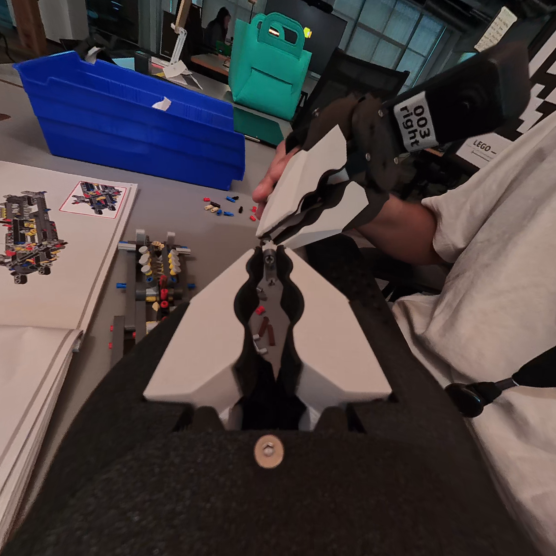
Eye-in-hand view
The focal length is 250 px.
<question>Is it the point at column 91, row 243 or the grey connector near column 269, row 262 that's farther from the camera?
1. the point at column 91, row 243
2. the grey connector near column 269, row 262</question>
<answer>1.</answer>
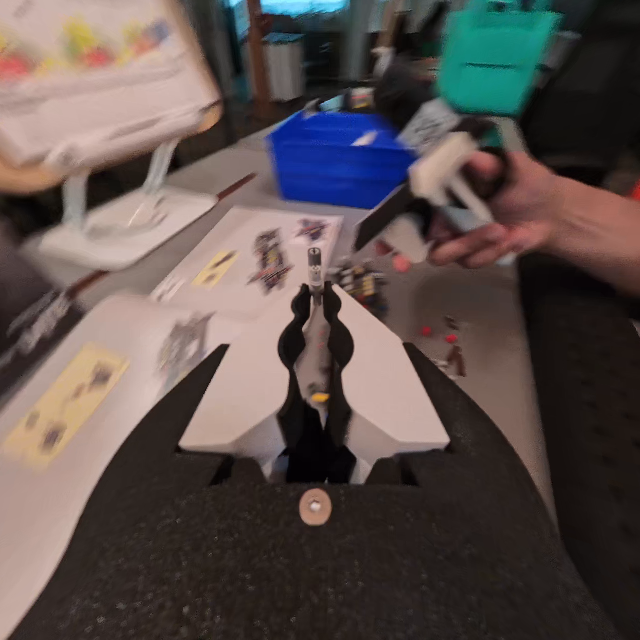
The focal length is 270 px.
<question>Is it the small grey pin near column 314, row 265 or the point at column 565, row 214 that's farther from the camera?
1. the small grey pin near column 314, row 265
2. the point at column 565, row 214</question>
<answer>2.</answer>
